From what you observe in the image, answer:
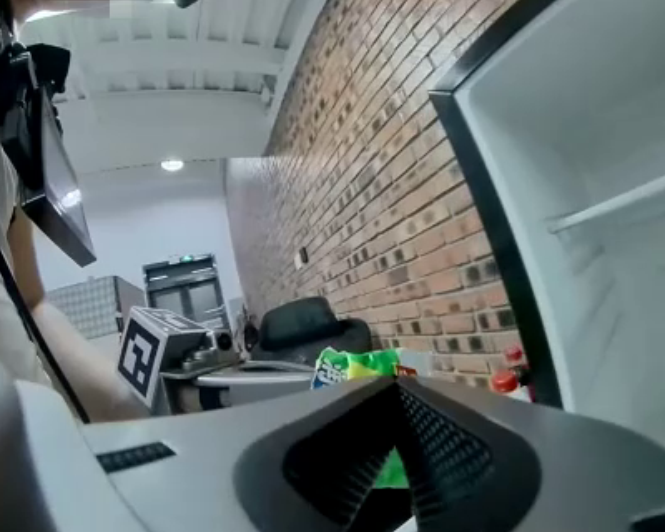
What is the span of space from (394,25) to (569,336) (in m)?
0.880

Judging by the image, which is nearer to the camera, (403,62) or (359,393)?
(359,393)

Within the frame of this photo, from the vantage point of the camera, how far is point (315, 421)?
0.242 ft

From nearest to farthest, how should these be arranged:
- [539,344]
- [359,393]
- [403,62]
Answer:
[359,393]
[539,344]
[403,62]

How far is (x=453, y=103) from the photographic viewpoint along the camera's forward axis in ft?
0.488

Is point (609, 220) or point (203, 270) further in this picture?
point (203, 270)

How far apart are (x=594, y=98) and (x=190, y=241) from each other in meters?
6.586

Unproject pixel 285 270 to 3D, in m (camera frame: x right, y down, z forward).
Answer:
(-0.374, 0.033, 2.021)

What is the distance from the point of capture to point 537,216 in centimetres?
13.2

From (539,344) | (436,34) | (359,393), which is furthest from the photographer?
(436,34)

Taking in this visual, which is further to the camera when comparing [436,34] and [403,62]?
[403,62]

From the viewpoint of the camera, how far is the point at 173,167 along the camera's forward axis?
5674 millimetres

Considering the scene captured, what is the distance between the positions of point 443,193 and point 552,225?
45.4 centimetres

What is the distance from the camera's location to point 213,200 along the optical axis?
5952 millimetres

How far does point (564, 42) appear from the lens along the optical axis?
0.079 metres

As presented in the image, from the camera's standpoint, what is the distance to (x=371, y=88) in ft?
2.304

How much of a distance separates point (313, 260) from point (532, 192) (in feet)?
4.263

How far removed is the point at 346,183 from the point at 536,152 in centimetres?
83.1

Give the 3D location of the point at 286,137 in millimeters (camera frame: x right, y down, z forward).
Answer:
(-309, -790, 1477)

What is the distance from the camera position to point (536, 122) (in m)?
0.147

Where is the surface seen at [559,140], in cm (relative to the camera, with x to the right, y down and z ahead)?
(21.6, -12.5, 16.4)

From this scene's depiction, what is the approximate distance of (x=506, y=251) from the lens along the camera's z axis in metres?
0.137

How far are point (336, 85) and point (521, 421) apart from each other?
1.130 meters
